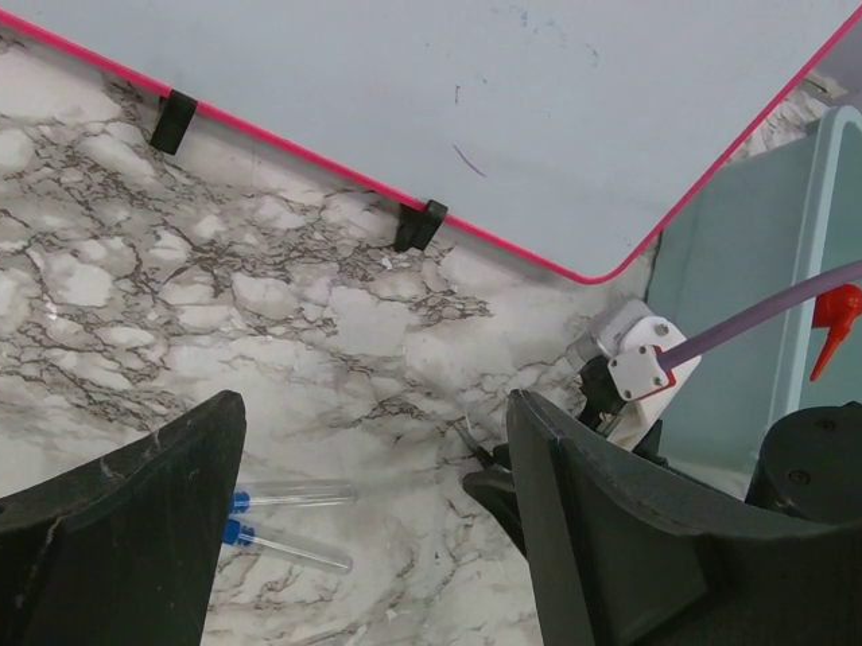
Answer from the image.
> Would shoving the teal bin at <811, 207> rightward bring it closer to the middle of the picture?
no
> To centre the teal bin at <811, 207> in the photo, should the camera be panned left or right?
right
